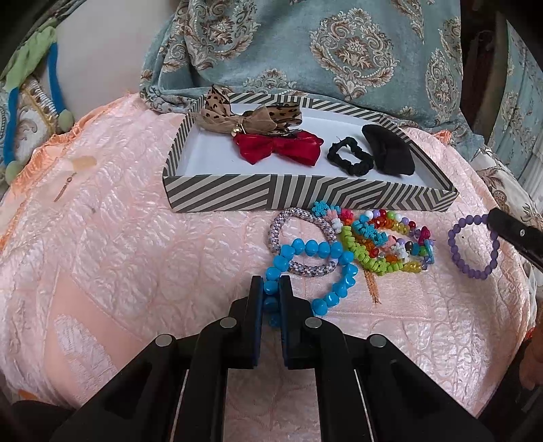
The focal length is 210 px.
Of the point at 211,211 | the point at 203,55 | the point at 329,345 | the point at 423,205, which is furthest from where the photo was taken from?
the point at 203,55

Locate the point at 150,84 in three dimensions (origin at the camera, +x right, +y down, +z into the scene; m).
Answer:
(-0.256, -0.304, 0.309)

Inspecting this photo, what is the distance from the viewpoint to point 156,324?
99mm

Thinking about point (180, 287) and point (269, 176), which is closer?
point (180, 287)

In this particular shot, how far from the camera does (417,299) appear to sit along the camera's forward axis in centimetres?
12.5

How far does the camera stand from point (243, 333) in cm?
7.4

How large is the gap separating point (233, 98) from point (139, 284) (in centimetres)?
29.6

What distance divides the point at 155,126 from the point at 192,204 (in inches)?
7.07

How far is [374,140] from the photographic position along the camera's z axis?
265 mm

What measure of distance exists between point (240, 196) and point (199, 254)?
5.2 centimetres

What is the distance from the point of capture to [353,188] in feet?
0.524

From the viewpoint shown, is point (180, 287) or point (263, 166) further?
point (263, 166)

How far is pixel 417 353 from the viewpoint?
3.77 inches

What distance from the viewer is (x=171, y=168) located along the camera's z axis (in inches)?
5.92

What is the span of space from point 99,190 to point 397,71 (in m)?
0.593

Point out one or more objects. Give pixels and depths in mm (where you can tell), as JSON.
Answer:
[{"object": "blue bead bracelet", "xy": [324, 250]}, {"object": "leopard bow", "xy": [251, 114]}, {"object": "black scrunchie", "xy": [350, 156]}, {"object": "peach quilted cover", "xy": [136, 255], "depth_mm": 125}, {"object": "striped tray", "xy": [305, 197], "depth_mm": 163}, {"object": "red bow", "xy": [278, 148], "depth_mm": 218}]

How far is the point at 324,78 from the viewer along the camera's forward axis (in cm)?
34.5

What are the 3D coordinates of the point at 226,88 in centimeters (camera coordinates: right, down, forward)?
(-9.2, -28.1, 34.7)
